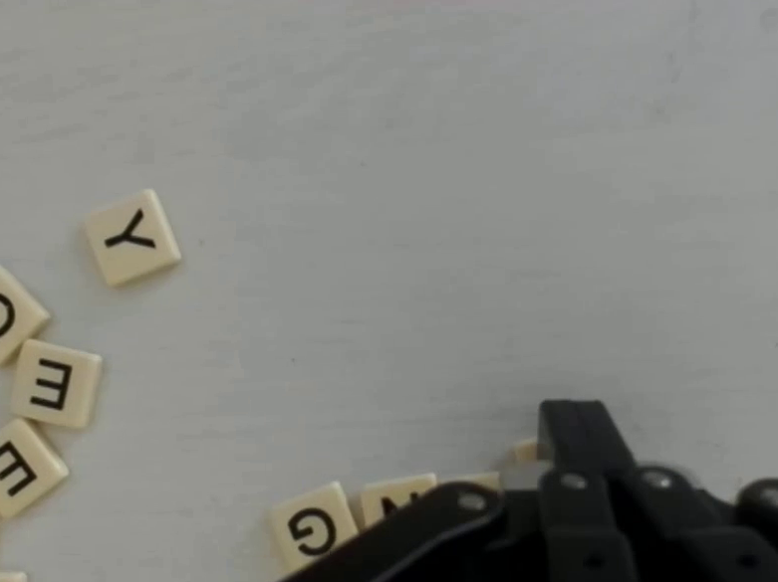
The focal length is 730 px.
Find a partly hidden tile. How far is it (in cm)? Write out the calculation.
Pixel: (58, 372)
Opposite edges: (14, 374), (95, 394)
Size in the image = √((95 - 14)² + (394 - 374)²) = 83 px
Actual size ≈ 2.0 cm
Depth = focal length × actual size / size in the image = 730 × 2.0 / 83 = 17.6 cm
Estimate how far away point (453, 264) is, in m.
0.179
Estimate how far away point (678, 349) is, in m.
0.179
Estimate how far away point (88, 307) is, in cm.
17.9
